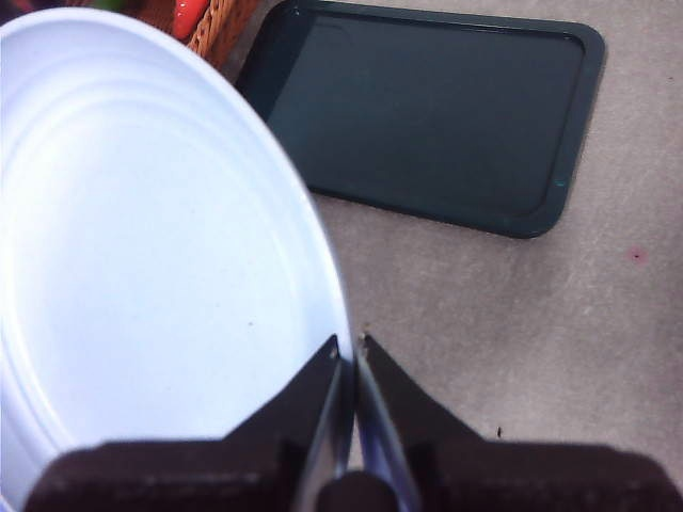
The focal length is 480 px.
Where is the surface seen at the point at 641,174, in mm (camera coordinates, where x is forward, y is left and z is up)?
(303, -183, 50)

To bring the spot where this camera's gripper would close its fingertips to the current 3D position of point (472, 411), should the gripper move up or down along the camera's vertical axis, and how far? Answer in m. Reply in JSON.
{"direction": "down", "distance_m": 0.063}

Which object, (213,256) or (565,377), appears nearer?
(213,256)

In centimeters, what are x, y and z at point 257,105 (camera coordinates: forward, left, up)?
(39.1, 7.5, 12.1)

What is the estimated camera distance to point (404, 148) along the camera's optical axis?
345mm

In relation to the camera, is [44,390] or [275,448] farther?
[44,390]

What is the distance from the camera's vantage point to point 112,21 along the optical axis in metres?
0.134

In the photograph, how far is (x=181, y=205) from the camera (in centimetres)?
16.0

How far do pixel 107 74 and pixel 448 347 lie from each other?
0.232 meters

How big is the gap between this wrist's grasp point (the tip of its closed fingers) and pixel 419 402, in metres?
0.033

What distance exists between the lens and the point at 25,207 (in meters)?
0.183

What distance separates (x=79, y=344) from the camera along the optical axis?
0.618ft

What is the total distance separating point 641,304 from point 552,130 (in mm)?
124

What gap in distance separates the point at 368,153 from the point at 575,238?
0.151 metres

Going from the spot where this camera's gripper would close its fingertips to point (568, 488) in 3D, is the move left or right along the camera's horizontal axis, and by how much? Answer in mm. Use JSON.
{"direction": "right", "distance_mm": 23}

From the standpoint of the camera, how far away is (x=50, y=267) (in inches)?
7.32

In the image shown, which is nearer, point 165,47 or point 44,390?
point 165,47

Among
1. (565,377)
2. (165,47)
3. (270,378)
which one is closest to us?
(165,47)

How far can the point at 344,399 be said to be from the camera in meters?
0.117

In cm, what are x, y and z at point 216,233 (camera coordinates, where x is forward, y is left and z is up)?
(15.7, 4.4, 0.7)

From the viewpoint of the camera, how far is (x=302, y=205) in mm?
120

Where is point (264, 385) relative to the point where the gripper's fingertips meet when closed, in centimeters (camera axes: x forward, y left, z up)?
(3.6, 2.9, -1.4)

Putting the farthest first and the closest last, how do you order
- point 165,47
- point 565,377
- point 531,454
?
point 565,377 → point 165,47 → point 531,454

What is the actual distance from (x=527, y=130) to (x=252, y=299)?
0.248m

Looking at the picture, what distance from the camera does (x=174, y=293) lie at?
16.8 cm

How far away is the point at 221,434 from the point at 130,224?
8.0cm

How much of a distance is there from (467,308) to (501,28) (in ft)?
0.690
